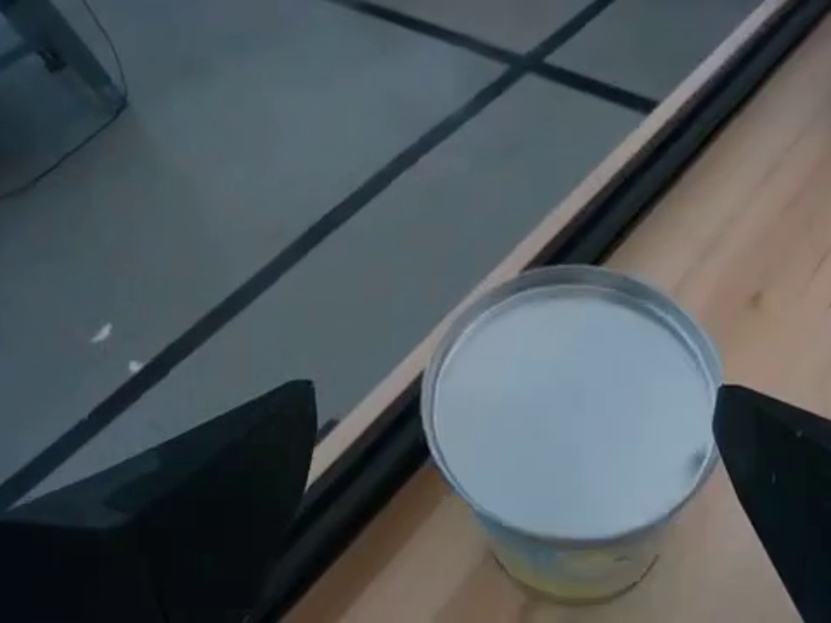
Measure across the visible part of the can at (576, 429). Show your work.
Real size ≈ 6.3 cm
Endpoints: (440, 345), (687, 498)
Apparent size = √((687 − 440)² + (498 − 345)²) = 291 px
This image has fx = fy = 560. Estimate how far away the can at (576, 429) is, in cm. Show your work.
Distance = focal length × real size / apparent size = 560 × 6.3 / 291 = 12.1 cm
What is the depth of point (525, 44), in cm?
192.9
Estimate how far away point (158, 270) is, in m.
1.56
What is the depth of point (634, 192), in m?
0.26
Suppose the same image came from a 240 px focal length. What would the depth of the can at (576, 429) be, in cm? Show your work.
Distance = focal length × real size / apparent size = 240 × 6.3 / 291 = 5.2 cm
